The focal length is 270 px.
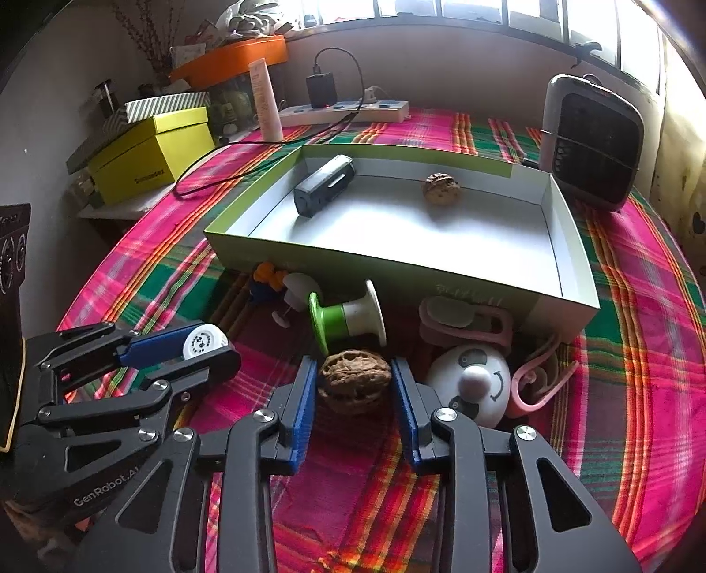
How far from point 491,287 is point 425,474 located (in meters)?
0.08

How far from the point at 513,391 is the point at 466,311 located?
4.3cm

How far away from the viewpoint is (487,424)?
0.09 m

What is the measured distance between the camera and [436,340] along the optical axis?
0.13m

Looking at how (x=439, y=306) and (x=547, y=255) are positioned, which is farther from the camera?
(x=547, y=255)

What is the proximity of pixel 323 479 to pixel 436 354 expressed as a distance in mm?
80

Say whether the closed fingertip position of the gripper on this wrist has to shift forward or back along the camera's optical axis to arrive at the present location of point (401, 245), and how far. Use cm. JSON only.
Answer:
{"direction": "forward", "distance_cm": 4.9}

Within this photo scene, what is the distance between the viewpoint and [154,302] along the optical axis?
7.17 inches

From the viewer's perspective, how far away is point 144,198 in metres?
0.35

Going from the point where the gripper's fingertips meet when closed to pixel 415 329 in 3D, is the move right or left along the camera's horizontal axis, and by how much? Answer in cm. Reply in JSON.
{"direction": "right", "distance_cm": 3.3}

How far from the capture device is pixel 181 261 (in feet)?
0.68

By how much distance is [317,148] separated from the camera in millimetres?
237

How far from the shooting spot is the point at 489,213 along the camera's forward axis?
19.0 centimetres

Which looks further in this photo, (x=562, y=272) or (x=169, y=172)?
(x=169, y=172)

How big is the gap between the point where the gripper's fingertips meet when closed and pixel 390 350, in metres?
0.02

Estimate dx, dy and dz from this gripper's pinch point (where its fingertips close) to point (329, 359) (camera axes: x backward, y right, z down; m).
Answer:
(0.016, -0.010, -0.010)

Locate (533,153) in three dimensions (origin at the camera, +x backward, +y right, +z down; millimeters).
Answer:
(-279, 258, -201)

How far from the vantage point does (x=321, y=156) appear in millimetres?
244

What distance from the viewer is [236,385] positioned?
0.13 m

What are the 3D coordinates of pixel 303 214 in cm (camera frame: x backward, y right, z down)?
(-21.1, -3.8, -6.6)

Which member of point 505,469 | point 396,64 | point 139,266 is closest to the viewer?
point 505,469

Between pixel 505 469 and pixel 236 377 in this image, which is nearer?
pixel 505 469

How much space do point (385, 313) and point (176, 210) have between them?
29.5 centimetres

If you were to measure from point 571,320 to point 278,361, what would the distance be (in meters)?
0.15

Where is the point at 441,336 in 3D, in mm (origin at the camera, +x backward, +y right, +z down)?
(-124, 44, 20)

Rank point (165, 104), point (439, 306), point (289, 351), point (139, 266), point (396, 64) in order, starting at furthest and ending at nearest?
1. point (396, 64)
2. point (165, 104)
3. point (139, 266)
4. point (289, 351)
5. point (439, 306)

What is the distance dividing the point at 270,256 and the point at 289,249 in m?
0.02
